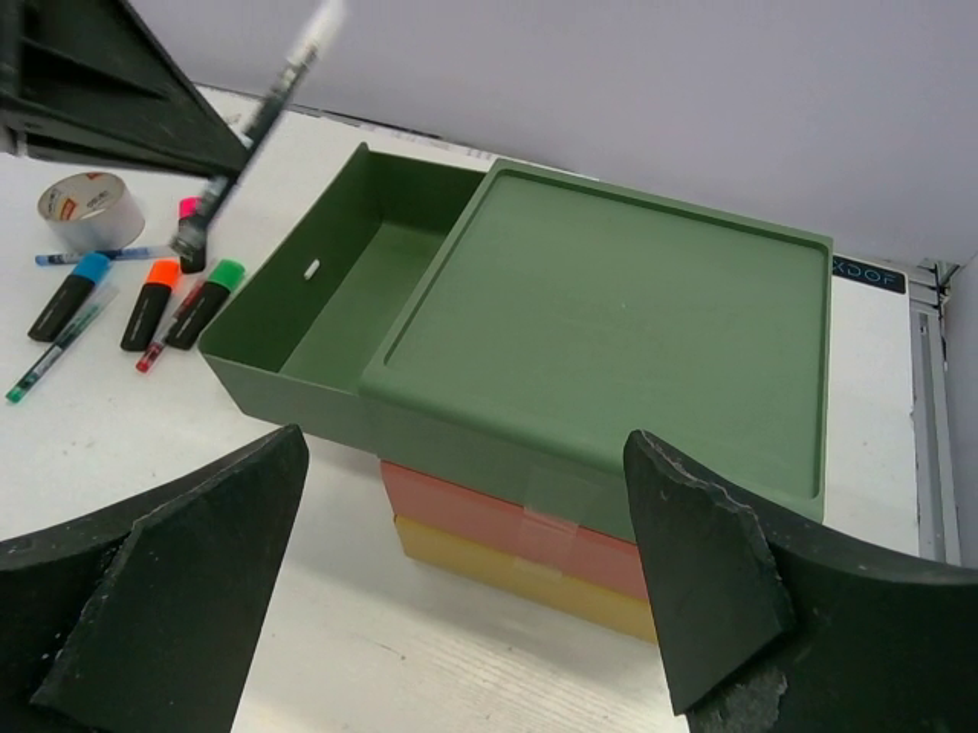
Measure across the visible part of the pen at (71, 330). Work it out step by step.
Physical size ≈ 14.3 cm
Edge pixels: (8, 401), (113, 285)
Apparent size = √((113 − 8)² + (401 − 285)²) = 156 px
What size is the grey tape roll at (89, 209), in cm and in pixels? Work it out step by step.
Physical size ≈ 8.0 cm
Edge pixels: (56, 234), (127, 192)
Apparent size = √((127 − 56)² + (234 − 192)²) = 82 px
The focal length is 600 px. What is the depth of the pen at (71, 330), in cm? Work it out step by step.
Distance from the camera = focal length × physical size ÷ apparent size = 600 × 14.3 ÷ 156 = 55.0 cm
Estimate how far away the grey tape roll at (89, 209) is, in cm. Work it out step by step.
Distance from the camera = focal length × physical size ÷ apparent size = 600 × 8.0 ÷ 82 = 58.5 cm
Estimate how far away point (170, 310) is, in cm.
57.7
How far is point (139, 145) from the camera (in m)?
0.23
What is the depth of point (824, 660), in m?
0.06
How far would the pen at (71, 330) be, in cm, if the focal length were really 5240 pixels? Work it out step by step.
Distance from the camera = focal length × physical size ÷ apparent size = 5240 × 14.3 ÷ 156 = 480.3 cm
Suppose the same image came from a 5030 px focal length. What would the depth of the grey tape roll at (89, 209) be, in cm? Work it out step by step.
Distance from the camera = focal length × physical size ÷ apparent size = 5030 × 8.0 ÷ 82 = 490.7 cm
